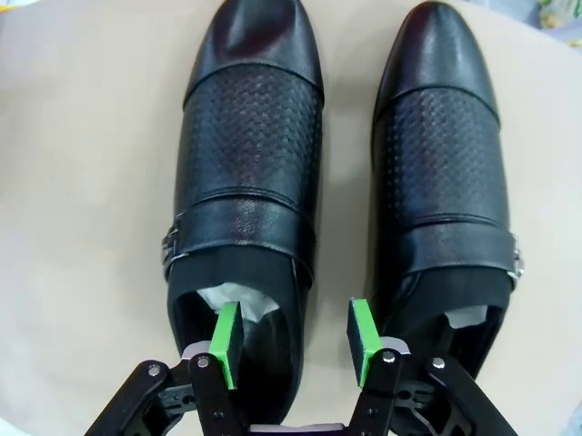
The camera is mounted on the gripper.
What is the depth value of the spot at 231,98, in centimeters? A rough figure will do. 15 centimeters from the camera.
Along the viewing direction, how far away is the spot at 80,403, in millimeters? About 287 millimeters from the camera.
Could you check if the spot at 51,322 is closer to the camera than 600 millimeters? Yep.
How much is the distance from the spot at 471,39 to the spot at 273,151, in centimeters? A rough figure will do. roughly 14 centimeters
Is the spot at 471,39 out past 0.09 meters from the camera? Yep.
